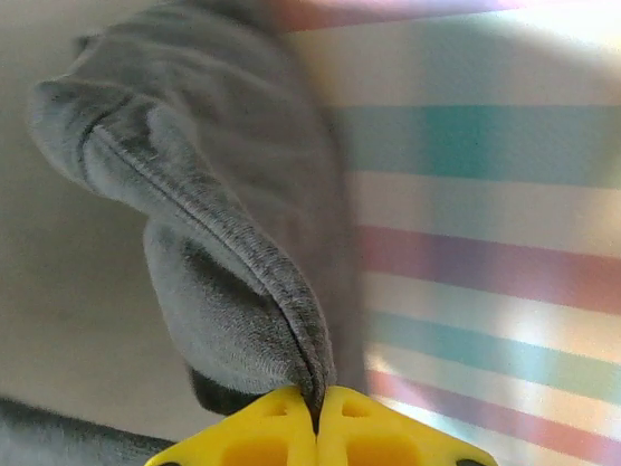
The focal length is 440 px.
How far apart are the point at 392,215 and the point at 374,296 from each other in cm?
17.2

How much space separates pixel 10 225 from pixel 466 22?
44.3 centimetres

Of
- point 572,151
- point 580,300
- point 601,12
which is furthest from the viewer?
point 580,300

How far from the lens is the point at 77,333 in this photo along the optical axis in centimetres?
42.4

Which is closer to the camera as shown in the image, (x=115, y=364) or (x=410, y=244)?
(x=115, y=364)

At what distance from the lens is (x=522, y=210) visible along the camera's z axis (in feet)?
1.633

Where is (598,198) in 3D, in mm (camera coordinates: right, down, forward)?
(298, -36, 450)

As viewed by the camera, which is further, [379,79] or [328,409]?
[379,79]

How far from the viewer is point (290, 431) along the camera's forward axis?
0.240 feet

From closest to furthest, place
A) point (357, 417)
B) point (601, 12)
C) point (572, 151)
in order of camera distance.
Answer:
point (357, 417) < point (601, 12) < point (572, 151)

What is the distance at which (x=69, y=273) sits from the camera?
1.351 feet

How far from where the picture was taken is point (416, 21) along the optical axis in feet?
1.422

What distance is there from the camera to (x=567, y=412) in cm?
65.8

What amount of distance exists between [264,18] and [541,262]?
1.403 feet

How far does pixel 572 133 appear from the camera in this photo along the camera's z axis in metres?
0.426

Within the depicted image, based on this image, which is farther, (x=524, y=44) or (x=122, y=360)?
(x=122, y=360)

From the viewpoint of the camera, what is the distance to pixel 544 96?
1.375 ft

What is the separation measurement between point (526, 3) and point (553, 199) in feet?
0.660

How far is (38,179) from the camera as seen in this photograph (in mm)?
379

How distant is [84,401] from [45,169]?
23.2 cm

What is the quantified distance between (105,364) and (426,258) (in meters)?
0.418

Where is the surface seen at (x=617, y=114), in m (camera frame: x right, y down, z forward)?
(0.280, -0.108, 0.399)

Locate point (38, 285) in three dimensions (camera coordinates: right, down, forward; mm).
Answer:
(-243, 47, 389)
